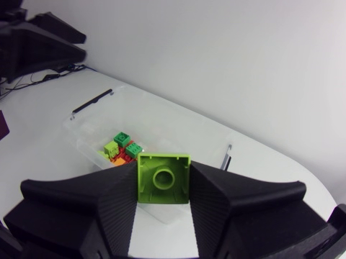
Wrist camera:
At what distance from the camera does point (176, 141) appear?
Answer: 366 millimetres
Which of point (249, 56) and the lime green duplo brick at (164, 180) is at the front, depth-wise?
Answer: The lime green duplo brick at (164, 180)
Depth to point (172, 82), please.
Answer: 629 millimetres
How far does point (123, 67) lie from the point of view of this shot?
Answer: 704 millimetres
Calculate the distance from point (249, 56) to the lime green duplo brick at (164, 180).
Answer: 484 millimetres
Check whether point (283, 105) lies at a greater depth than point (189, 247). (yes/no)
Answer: Yes
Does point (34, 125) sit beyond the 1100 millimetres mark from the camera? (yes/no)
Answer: No
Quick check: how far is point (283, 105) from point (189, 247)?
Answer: 495 millimetres
